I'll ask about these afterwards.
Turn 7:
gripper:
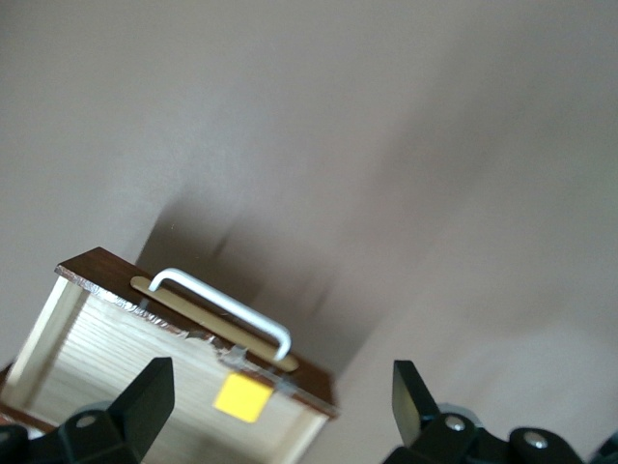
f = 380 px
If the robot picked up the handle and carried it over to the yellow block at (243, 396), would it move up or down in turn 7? Down.
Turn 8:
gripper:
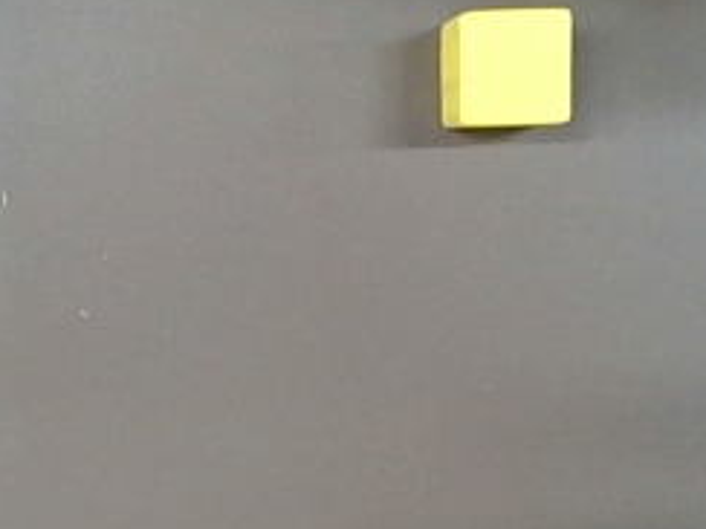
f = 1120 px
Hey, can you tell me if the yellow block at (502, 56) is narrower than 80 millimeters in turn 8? Yes.
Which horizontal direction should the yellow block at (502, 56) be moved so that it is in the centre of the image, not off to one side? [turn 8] Left.
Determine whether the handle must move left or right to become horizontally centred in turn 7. Right.
